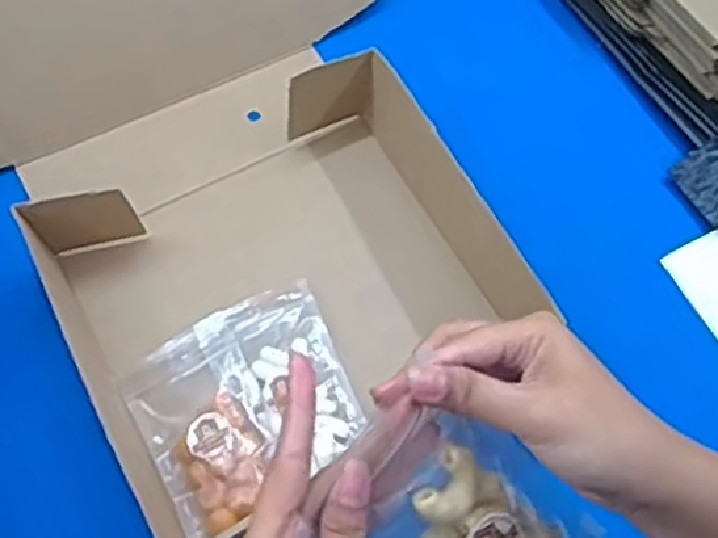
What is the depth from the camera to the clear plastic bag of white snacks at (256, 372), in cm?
72.2
